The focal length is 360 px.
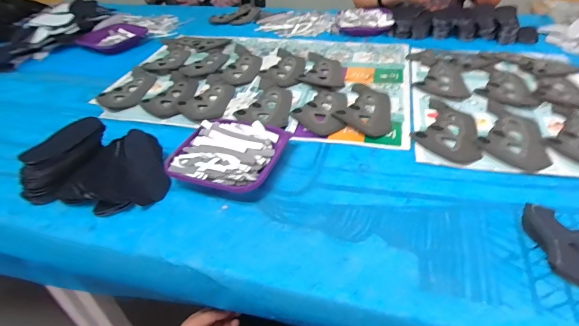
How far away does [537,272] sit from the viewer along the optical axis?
0.47 metres

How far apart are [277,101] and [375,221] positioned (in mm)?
400

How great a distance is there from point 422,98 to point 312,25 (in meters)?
0.55

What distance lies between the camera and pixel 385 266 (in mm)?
490

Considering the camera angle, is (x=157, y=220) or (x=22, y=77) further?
(x=22, y=77)

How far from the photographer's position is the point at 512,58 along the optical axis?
0.95m

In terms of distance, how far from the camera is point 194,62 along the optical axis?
3.374 feet

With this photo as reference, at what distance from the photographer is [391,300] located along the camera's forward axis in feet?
1.47

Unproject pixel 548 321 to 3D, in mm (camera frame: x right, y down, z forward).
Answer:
(301, 184, 424)

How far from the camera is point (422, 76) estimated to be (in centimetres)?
90.6

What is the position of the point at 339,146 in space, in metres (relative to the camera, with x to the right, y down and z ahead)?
(0.096, -0.032, 0.705)

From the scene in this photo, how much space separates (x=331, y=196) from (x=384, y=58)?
1.877ft

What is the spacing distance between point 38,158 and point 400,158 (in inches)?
23.85

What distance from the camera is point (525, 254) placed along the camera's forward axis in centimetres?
49.4

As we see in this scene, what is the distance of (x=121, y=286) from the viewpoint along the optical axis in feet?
1.97

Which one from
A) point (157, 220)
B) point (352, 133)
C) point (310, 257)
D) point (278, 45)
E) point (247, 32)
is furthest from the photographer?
point (247, 32)

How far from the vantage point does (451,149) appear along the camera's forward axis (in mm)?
673

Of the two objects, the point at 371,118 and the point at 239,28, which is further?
the point at 239,28

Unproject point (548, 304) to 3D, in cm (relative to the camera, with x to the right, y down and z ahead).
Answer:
(31.2, 17.0, 43.9)

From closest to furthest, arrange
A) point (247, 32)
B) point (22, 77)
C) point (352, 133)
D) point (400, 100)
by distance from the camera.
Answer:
point (352, 133), point (400, 100), point (22, 77), point (247, 32)

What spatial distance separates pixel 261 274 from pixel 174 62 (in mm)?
766

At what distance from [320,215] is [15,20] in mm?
1281

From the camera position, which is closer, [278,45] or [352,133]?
[352,133]
